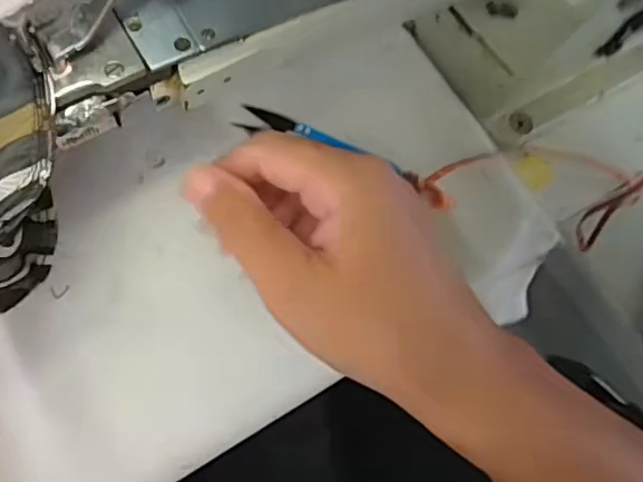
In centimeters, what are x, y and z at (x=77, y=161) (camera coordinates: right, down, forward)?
(-13.8, -4.5, 33.6)

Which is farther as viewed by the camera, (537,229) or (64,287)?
(537,229)

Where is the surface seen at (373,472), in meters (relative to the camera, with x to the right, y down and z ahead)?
(0.033, 0.159, 0.476)

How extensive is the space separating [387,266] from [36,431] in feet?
0.659

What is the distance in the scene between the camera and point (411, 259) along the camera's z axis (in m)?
0.233

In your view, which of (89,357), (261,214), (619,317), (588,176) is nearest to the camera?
(261,214)

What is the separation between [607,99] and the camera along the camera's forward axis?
0.429 meters

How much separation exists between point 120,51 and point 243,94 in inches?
6.13

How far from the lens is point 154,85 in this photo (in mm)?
237

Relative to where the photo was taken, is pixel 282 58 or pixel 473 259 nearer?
pixel 282 58

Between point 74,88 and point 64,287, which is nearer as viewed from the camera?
point 74,88

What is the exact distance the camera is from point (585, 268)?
640 millimetres

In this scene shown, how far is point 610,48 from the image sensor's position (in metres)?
0.404

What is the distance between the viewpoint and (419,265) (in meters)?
0.234

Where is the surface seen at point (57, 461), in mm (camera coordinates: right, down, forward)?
(-129, 106, 306)

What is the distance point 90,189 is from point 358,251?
0.603ft

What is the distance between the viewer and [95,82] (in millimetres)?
217

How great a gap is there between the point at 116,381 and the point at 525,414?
0.193m

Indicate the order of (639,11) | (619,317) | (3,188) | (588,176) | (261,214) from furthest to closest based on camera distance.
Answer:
1. (619,317)
2. (588,176)
3. (639,11)
4. (261,214)
5. (3,188)

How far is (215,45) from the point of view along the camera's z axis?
23.4 centimetres

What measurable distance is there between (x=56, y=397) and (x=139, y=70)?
7.23 inches

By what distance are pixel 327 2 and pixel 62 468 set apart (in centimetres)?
25.0

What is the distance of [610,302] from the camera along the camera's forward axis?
0.631 meters
